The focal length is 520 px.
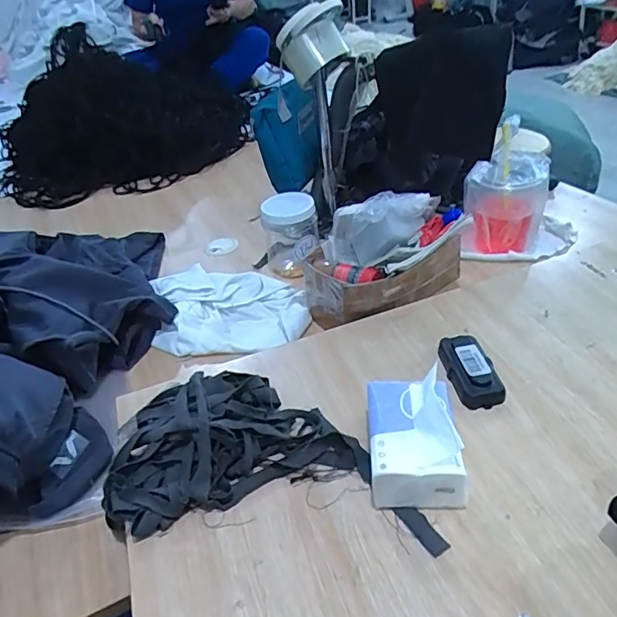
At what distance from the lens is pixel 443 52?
2.647 ft

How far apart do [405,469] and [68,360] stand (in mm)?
461

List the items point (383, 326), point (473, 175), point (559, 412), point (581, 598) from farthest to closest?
point (473, 175)
point (383, 326)
point (559, 412)
point (581, 598)

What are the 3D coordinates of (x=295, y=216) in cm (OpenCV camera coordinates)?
(-2.2, -15.4, 86.9)

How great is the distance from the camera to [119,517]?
528 millimetres

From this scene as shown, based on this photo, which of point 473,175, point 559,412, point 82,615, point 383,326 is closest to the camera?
point 82,615

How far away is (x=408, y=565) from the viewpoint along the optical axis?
18.12 inches

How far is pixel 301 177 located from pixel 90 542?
70.5 cm

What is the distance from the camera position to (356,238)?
2.547ft

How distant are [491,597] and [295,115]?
786 millimetres

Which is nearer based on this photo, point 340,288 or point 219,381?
point 219,381

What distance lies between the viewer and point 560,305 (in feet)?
2.335

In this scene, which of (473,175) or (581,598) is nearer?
(581,598)

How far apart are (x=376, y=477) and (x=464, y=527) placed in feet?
0.307

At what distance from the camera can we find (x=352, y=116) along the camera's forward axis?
0.935 meters

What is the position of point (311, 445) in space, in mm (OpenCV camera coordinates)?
(3, 146, 556)

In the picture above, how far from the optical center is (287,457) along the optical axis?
0.555 metres

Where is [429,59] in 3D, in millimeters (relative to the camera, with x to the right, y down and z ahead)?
(189, -389, 814)

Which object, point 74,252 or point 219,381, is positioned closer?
point 219,381

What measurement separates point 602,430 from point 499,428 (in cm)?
10.4

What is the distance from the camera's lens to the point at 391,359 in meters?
0.673

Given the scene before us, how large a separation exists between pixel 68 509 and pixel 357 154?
760 mm

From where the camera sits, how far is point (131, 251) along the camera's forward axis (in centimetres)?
102.3
